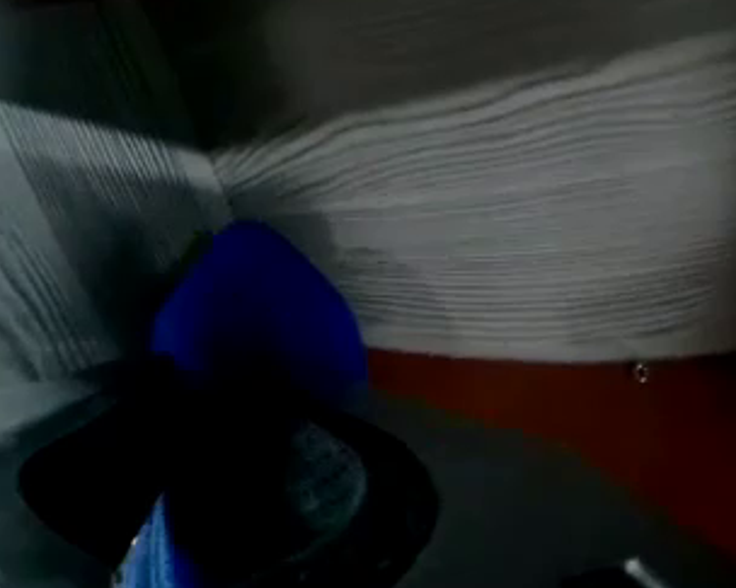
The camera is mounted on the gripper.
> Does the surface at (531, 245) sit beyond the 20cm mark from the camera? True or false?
False
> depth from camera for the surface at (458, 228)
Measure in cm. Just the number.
14.2
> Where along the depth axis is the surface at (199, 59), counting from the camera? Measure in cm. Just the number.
12.4
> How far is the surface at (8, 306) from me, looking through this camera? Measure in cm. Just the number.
8.4
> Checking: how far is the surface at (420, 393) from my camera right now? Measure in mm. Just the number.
172
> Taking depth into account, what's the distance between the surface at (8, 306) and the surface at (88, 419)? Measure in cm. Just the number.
6.5
